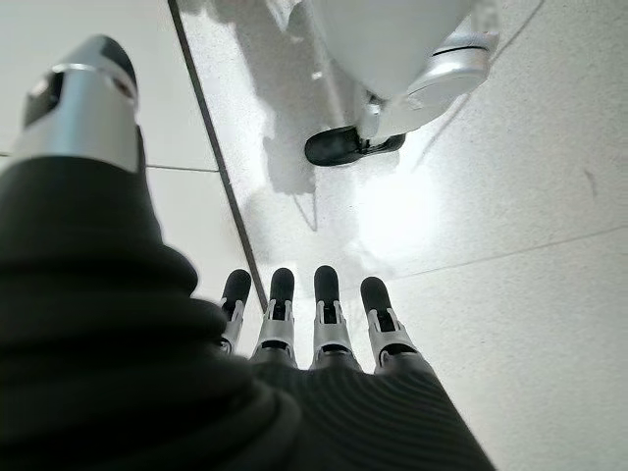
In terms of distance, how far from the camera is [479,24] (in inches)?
9.85

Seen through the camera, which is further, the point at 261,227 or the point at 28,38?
the point at 261,227

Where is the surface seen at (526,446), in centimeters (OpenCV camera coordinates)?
(42.7, 42.4, 58.2)

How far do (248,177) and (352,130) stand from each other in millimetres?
217

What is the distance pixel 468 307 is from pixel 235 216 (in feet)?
1.523

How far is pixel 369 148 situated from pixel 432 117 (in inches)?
7.12

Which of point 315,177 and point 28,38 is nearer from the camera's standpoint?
point 28,38

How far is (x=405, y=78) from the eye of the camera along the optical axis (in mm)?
252

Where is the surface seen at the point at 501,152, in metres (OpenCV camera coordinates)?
(0.360, -0.109, 0.548)

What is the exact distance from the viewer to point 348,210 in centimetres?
59.2

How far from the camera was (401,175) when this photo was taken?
57.4 centimetres

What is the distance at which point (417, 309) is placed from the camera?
590 millimetres

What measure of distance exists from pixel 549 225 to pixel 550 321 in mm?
173

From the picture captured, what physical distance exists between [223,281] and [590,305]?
2.070 feet

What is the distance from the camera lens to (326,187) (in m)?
0.594

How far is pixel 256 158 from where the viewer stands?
0.607 meters

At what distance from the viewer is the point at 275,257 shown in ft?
2.018

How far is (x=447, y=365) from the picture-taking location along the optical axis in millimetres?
590

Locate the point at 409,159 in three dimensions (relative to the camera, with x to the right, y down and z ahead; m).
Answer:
(0.212, -0.103, 0.569)

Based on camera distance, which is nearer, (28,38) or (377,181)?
(28,38)

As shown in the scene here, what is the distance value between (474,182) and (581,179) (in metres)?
0.165
